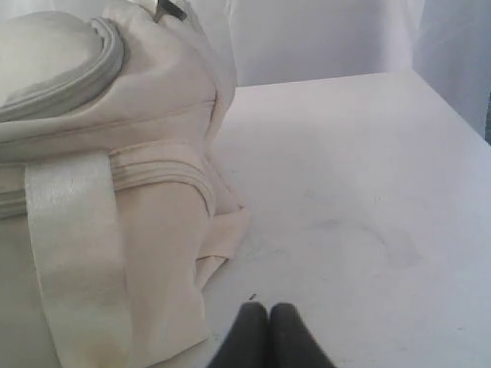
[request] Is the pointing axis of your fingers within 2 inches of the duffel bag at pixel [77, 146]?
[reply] No
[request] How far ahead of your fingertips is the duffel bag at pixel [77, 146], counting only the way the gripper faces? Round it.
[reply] Approximately 6 inches
